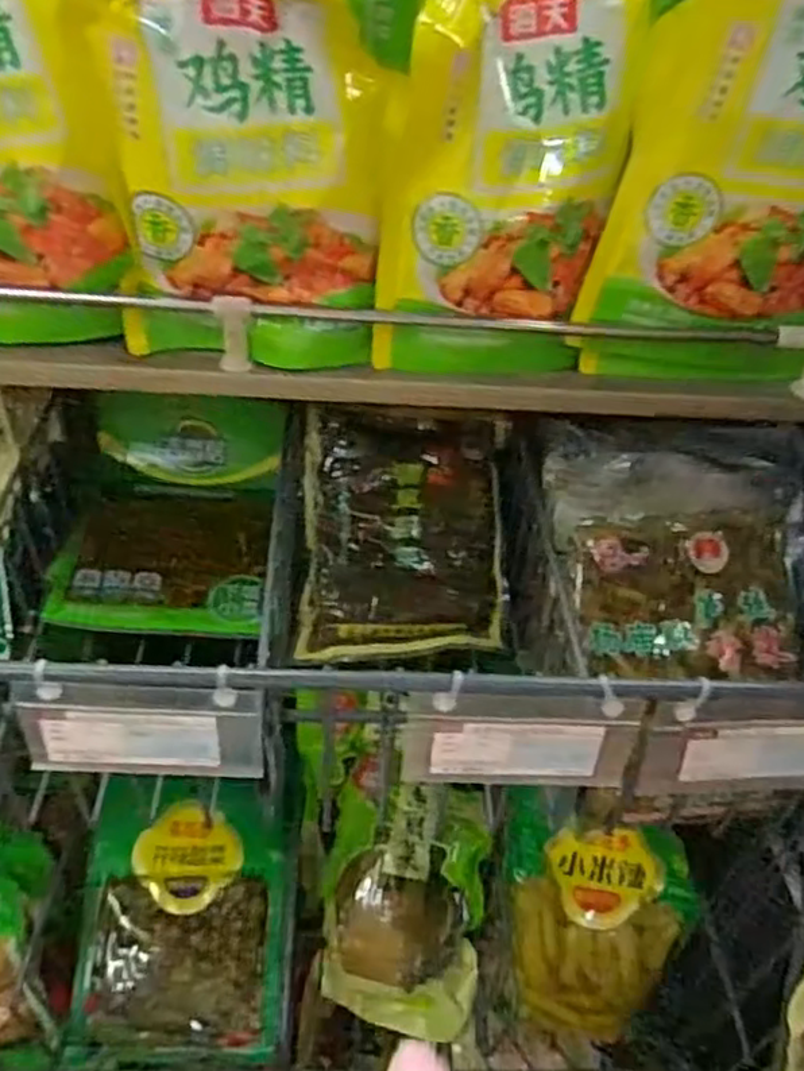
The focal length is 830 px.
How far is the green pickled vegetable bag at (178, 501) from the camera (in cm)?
55.9
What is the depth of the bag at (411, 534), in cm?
53.6
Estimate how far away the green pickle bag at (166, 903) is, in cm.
63.4
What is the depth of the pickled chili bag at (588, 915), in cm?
62.8
